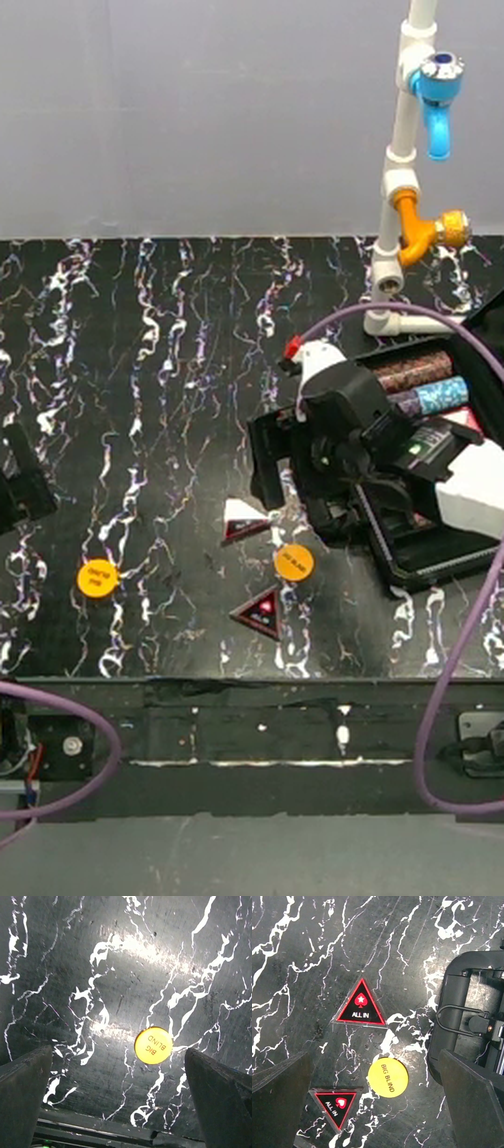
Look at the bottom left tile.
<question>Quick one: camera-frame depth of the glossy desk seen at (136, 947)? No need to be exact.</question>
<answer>26cm</answer>
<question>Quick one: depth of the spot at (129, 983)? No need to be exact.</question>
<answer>27cm</answer>
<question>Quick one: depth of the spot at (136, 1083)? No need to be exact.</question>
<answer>30cm</answer>
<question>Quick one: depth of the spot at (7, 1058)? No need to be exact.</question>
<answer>27cm</answer>
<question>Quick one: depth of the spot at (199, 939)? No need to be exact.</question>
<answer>27cm</answer>
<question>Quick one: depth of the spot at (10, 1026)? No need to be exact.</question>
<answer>26cm</answer>
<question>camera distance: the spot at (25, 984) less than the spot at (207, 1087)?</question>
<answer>no</answer>
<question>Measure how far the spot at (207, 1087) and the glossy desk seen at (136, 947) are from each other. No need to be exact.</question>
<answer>19cm</answer>
